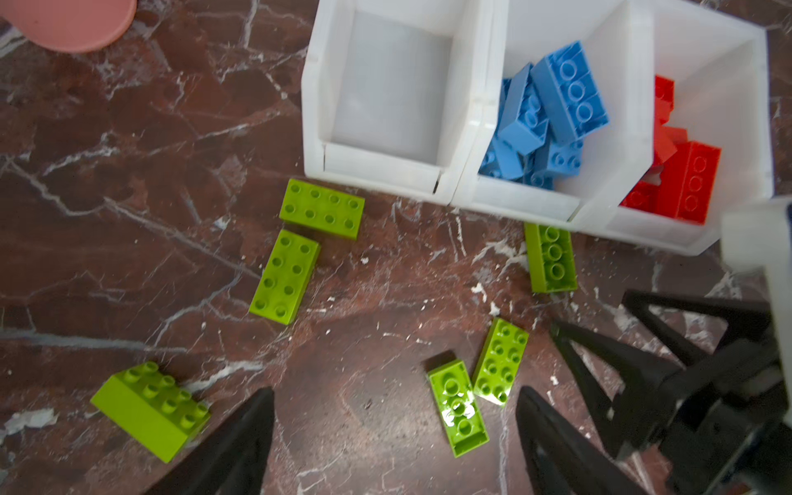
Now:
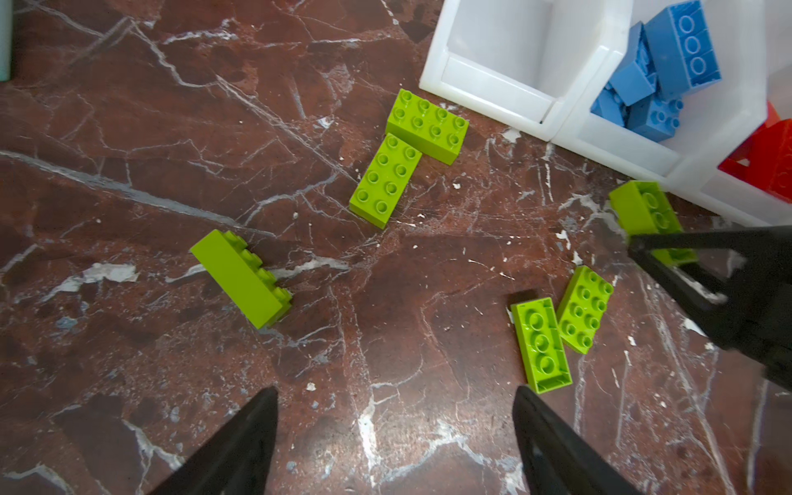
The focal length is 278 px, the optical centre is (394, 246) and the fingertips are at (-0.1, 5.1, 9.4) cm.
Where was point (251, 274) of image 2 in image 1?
[154, 412]
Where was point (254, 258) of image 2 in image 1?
[159, 390]
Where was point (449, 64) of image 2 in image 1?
[328, 154]
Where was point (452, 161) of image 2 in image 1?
[356, 237]
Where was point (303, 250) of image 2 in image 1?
[216, 358]
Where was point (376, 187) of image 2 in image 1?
[272, 292]
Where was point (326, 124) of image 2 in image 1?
[223, 225]
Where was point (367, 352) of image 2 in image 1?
[291, 444]
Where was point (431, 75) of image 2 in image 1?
[313, 167]
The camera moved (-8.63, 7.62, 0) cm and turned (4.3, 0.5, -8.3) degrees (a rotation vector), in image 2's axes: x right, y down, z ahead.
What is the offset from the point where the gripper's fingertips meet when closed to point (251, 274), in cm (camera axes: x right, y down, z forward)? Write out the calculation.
Same point in image 1: (154, 412)
Lens distortion: small
Without the rotation = (154, 412) rotated by (-4.3, -0.5, 8.3) degrees = (115, 404)
Shift in x = 115 − 251 = -136 px
Pixels from centre = 115 − 394 = -279 px
Depth = (focal length × move right − pixels from centre × move ahead) ÷ shift = (278 × (-8.63) − (-279) × 0) ÷ (-136) = (-2399.14 − 0) ÷ (-136) = -2399.14 ÷ (-136) = 17.6 cm
Right of the camera = (x − centre x) × depth ÷ focal length = (251 − 394) × 17.6 ÷ 278 = -9.1 cm
Down from the camera = (y − centre y) × depth ÷ focal length = (274 − 246) × 17.6 ÷ 278 = 1.8 cm
Offset = (right, down, depth) − fingertips = (-9.1, 1.8, 17.6) − (-0.1, 5.1, 9.4) = (-9.0, -3.3, 8.2) cm
Between the fingers? no
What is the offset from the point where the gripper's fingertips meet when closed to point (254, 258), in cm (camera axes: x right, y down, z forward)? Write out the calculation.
Same point in image 1: (159, 390)
Lens distortion: small
Without the rotation = (159, 390) rotated by (-4.3, -0.5, 8.3) degrees = (125, 381)
Shift in x = 125 − 254 = -129 px
Pixels from centre = 125 − 394 = -269 px
Depth = (focal length × move right − pixels from centre × move ahead) ÷ shift = (278 × (-8.63) − (-269) × 0) ÷ (-129) = (-2399.14 − 0) ÷ (-129) = -2399.14 ÷ (-129) = 18.6 cm
Right of the camera = (x − centre x) × depth ÷ focal length = (254 − 394) × 18.6 ÷ 278 = -9.4 cm
Down from the camera = (y − centre y) × depth ÷ focal length = (258 − 246) × 18.6 ÷ 278 = 0.8 cm
Offset = (right, down, depth) − fingertips = (-9.4, 0.8, 18.6) − (-0.1, 5.1, 9.4) = (-9.3, -4.3, 9.2) cm
Between the fingers? no
